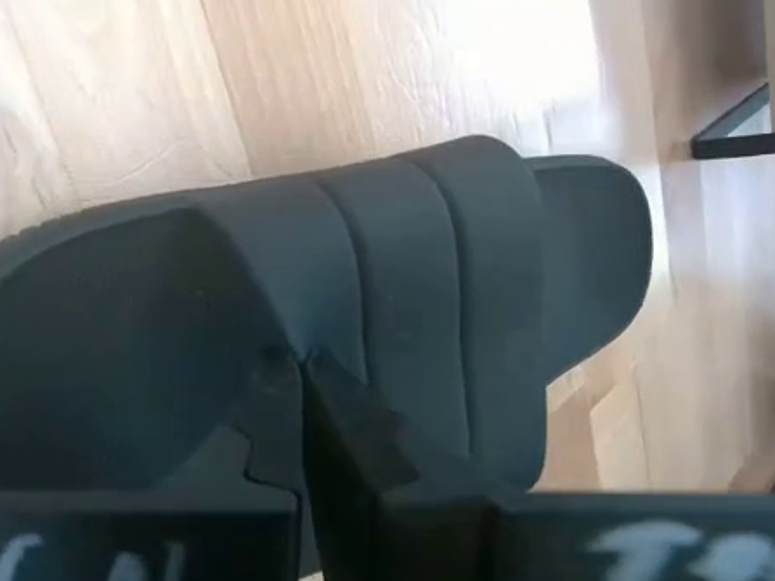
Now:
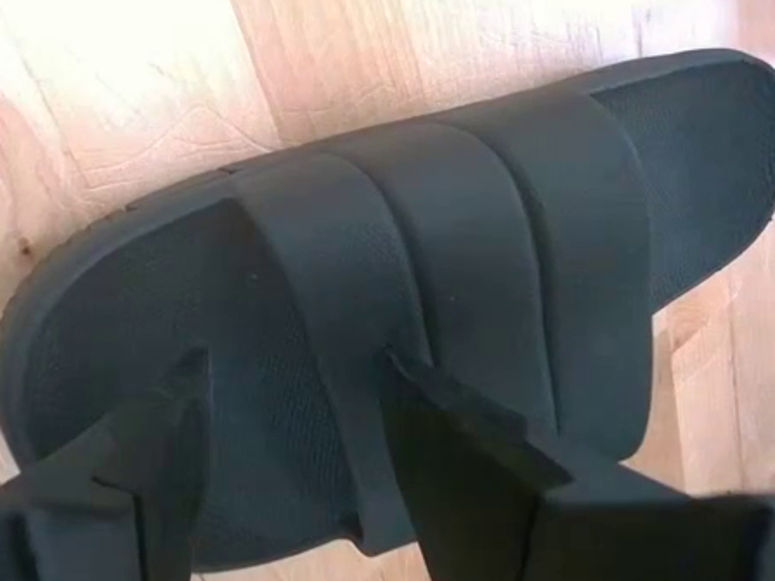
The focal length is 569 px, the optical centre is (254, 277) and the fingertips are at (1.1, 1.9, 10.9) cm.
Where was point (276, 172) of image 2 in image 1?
[238, 188]
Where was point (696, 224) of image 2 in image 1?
[593, 295]
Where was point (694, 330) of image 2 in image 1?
[607, 389]
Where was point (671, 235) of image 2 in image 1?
[575, 300]
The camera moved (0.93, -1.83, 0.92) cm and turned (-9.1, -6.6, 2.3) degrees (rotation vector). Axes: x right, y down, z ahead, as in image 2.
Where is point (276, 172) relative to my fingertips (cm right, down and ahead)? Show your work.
Match in image 1: (238, 188)
Lens distortion: small
With the camera's turn undone = (238, 188) rotated by (9.1, 6.6, -2.3) degrees = (299, 91)
Shift in y = 91 - 172 = -81 px
Pixels from centre = 91 - 277 = -186 px
Depth = (focal length * move down - pixels from centre * move ahead) / shift = (569 * (-1.83) - (-186) * 0.92) / (-81) = (-1041.27 - (-171.12)) / (-81) = -870.15 / (-81) = 10.7 cm
Right of the camera = (x - centre x) * depth / focal length = (276 - 254) * 10.7 / 569 = 0.4 cm
Down from the camera = (y - centre y) * depth / focal length = (172 - 277) * 10.7 / 569 = -2.0 cm
Offset = (right, down, depth) - fingertips = (0.4, -2.0, 10.7) - (1.1, 1.9, 10.9) = (-0.7, -3.9, -0.2) cm
Between the fingers? no
